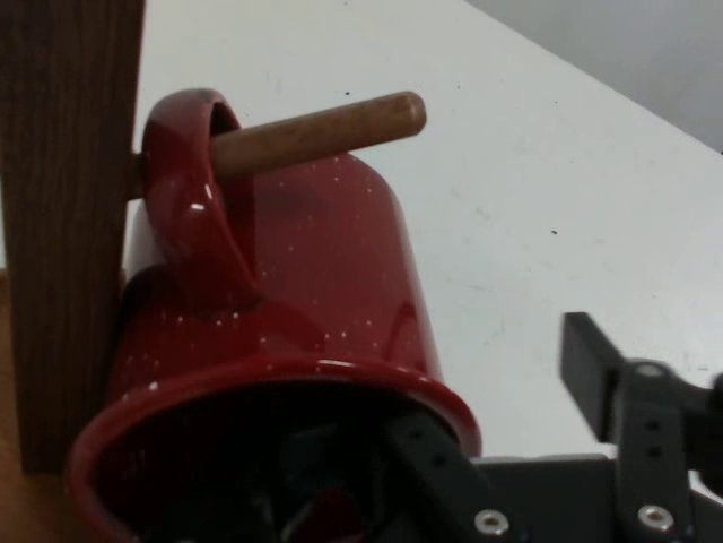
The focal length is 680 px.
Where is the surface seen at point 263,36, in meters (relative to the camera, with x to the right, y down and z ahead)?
(-0.064, -0.153, 0.450)

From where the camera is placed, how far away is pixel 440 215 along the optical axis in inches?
15.10

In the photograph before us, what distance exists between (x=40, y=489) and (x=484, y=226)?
259 millimetres

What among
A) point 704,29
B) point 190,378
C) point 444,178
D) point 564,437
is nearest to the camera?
point 190,378

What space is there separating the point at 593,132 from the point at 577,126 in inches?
0.48

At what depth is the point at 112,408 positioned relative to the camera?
0.453ft

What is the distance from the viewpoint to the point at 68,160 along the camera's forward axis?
0.422 ft

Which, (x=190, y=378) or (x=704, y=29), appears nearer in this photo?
(x=190, y=378)

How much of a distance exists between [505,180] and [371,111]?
30.0 cm

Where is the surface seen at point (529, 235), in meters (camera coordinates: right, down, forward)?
(0.096, -0.020, 0.394)

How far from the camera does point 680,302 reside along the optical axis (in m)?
0.391

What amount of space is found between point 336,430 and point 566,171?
364mm

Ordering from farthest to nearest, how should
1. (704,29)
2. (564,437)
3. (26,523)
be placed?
(704,29) > (564,437) > (26,523)

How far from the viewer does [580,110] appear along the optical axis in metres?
0.513

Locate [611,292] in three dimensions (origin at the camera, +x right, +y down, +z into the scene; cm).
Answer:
(13.8, 1.2, 38.0)

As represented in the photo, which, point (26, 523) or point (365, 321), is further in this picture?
point (26, 523)

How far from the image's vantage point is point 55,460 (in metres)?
0.211

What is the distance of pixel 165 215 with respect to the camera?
0.453 feet

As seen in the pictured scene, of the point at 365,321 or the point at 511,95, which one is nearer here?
the point at 365,321

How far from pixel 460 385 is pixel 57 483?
167mm

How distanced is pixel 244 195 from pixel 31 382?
2.94 inches

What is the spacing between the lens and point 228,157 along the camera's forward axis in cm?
14.4

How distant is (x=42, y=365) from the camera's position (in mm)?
174
